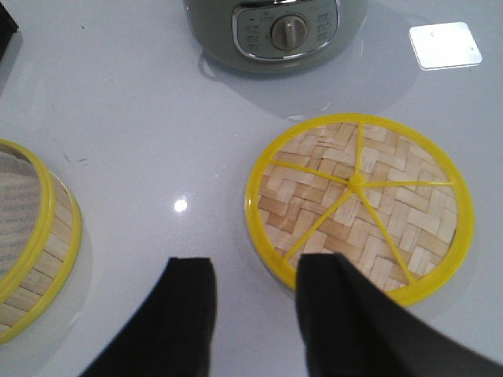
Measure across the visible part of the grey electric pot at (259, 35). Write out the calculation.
True size ≈ 20.2 cm
Opposite edges: (195, 36), (353, 36)
Apparent size = 353 − 195 = 158 px
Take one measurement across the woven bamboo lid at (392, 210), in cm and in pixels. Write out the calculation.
True size ≈ 22.0 cm
Opposite edges: (246, 190), (473, 222)
Apparent size = √((473 − 246)² + (222 − 190)²) = 229 px
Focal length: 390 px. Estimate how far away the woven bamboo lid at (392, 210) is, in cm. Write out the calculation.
Distance from the camera = focal length × true size / apparent size = 390 × 22.0 / 229 = 37.5 cm
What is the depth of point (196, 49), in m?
0.567
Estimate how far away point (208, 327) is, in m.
0.088
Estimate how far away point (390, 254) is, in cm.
35.1
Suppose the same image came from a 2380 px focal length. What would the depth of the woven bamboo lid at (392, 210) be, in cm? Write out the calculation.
Distance from the camera = focal length × true size / apparent size = 2380 × 22.0 / 229 = 228.6 cm
